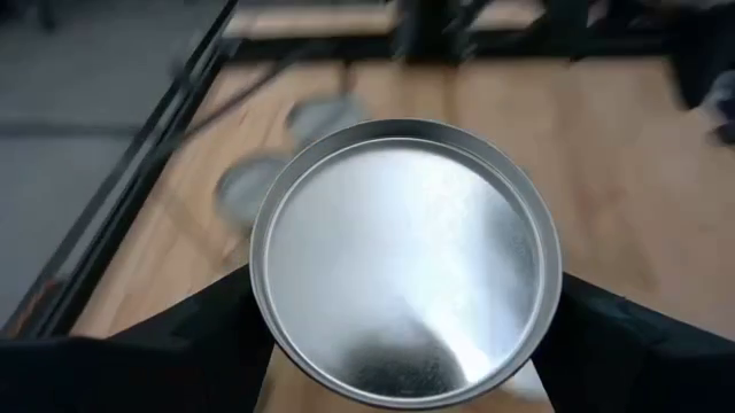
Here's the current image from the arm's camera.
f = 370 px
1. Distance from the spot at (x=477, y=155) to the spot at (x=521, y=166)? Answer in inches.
15.2 inches
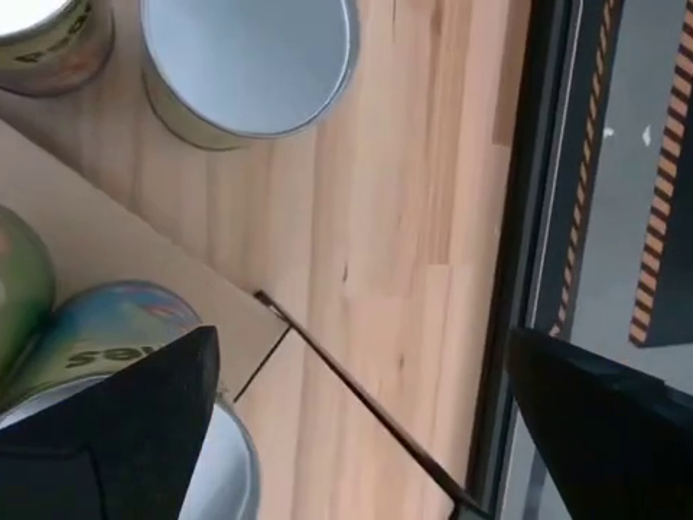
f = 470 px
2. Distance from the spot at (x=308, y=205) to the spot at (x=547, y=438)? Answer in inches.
7.6 inches
